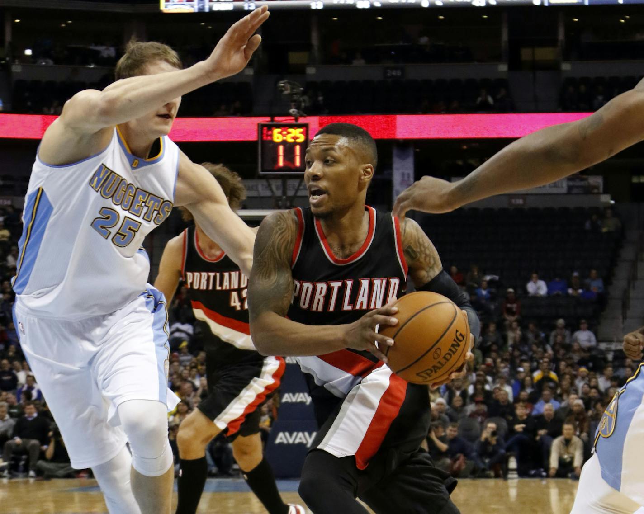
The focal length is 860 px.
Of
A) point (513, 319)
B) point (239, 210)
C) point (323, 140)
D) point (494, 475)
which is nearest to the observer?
point (323, 140)

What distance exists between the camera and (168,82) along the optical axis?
3182 millimetres

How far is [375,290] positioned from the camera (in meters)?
3.46

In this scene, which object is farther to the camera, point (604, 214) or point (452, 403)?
point (604, 214)

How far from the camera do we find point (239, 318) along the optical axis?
5664mm

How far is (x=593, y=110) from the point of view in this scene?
60.7ft

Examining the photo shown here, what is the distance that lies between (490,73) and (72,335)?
62.6 ft

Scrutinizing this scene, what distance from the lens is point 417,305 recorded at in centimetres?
311

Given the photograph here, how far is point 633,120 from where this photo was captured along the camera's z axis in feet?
6.79

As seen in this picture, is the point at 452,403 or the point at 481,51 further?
the point at 481,51

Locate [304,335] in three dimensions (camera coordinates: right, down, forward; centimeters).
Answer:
(-6, 28, 306)

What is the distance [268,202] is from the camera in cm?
2019

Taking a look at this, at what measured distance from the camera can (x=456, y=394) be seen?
11156 mm

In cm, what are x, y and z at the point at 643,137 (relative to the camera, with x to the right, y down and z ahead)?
(82, -31, 220)

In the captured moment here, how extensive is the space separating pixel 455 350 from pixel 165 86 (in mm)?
1447

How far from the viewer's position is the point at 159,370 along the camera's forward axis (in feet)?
12.2

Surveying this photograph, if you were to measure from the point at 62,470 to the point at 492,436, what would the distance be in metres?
5.11

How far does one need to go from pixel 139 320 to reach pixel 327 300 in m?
0.97

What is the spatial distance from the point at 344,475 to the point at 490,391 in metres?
8.43

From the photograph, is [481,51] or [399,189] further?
[481,51]

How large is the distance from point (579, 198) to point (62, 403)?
17.8m

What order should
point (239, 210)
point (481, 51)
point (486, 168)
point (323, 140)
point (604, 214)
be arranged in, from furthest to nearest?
point (481, 51), point (604, 214), point (239, 210), point (323, 140), point (486, 168)

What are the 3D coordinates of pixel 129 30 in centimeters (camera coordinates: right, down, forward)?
(-526, -617, 2348)
